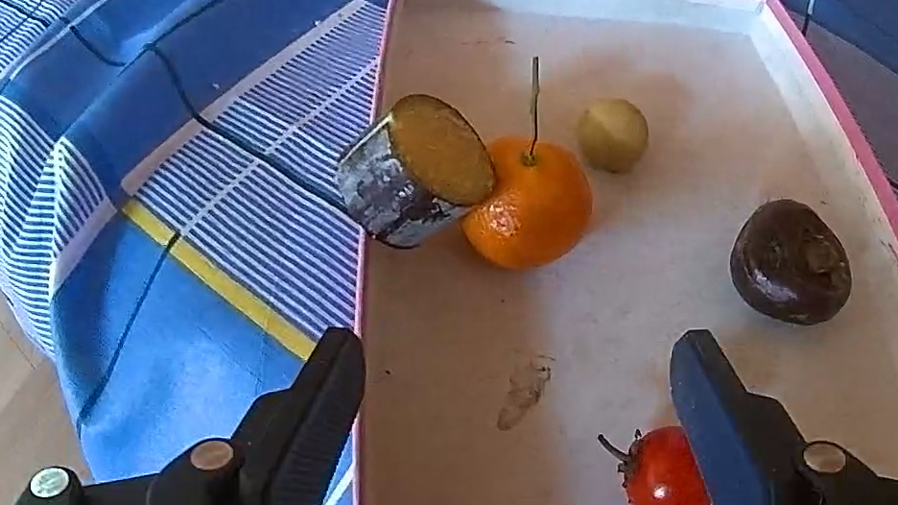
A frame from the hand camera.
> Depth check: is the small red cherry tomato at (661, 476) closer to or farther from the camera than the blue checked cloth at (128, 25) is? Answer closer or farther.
closer
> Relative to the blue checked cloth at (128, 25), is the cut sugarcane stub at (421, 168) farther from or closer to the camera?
closer
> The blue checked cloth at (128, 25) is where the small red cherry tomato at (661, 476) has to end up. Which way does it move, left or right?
left
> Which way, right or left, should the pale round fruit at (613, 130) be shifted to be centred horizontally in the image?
left
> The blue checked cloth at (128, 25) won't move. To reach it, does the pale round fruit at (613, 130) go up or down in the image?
up
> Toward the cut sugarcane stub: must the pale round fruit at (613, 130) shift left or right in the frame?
left
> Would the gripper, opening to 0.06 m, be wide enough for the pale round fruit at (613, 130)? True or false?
true
